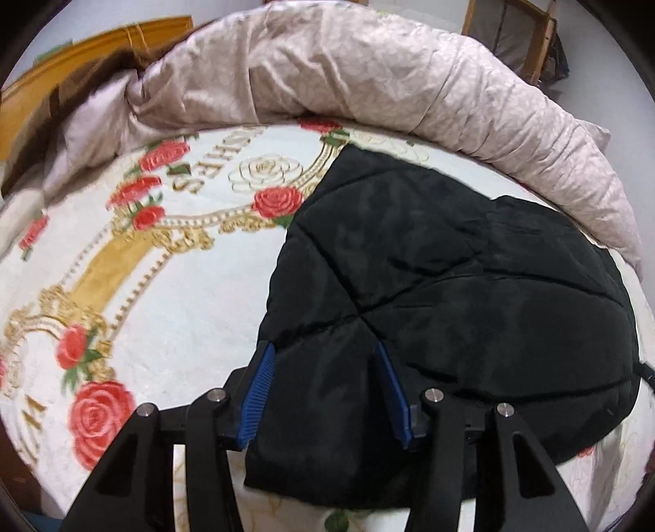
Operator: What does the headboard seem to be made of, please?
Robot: The headboard seems to be made of wood.
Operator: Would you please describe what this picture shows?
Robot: A black quilted padded garment lies on a bed with a white rose-patterned cover, with a rolled beige quilt behind it and black gripper fingers with blue pads in the foreground.
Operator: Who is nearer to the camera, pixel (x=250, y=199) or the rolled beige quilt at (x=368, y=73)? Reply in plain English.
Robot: pixel (x=250, y=199)
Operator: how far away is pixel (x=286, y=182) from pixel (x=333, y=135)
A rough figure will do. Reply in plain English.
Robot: Just about 19 centimeters.
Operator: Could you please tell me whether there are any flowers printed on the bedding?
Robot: Yes, there are.
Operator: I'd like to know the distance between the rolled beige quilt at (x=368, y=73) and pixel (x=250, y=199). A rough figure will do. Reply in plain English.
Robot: Just about 35 centimeters.
